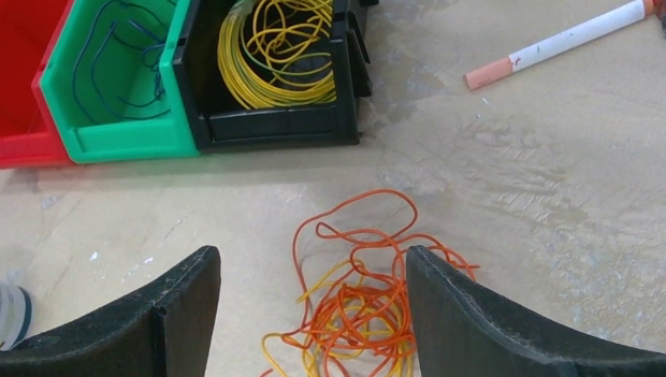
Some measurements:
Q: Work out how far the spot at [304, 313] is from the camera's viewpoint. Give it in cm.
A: Its depth is about 28.9 cm.
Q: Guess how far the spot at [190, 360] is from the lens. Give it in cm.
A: Roughly 11.1 cm.
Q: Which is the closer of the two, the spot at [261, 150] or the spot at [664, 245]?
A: The spot at [664, 245], I think.
